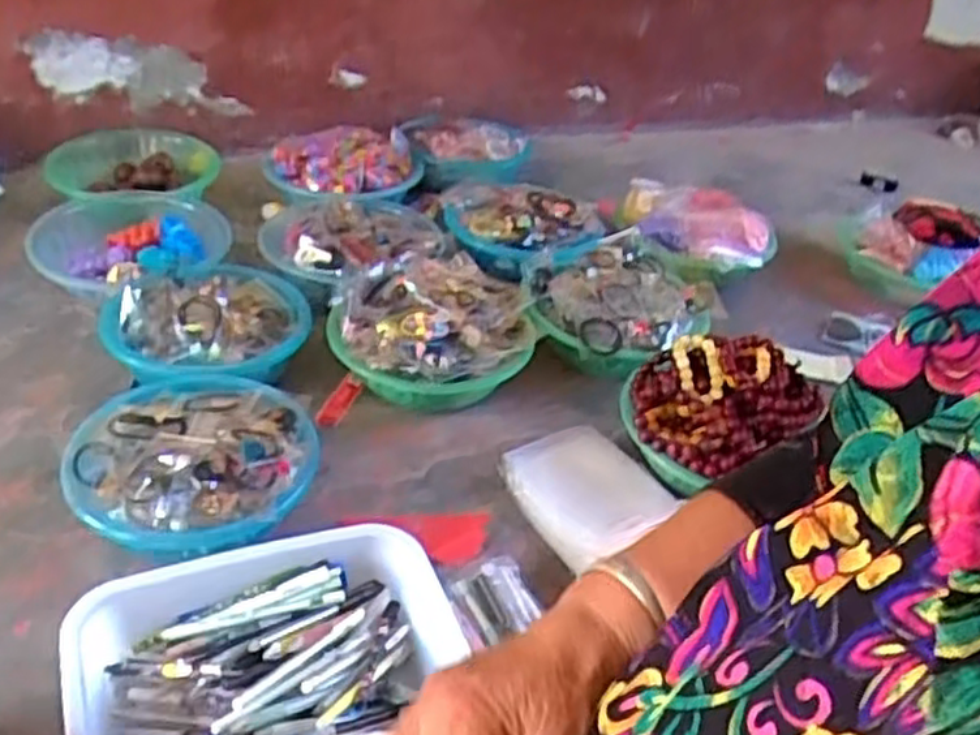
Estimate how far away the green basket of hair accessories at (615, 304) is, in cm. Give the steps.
Edges: (543, 336), (672, 269)
Actual size ~ 18.8 cm
Size in the image = sqrt((672 - 543)**2 + (336 - 269)**2) = 145 px
Focal length ~ 920 px
Depth = focal length * actual size / size in the image = 920 * 18.8 / 145 = 119.3 cm
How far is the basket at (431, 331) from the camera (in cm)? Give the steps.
Edges: (324, 330), (538, 331)
Actual size ~ 25.3 cm
Size in the image = sqrt((538 - 324)**2 + (331 - 330)**2) = 214 px
Depth = focal length * actual size / size in the image = 920 * 25.3 / 214 = 108.8 cm
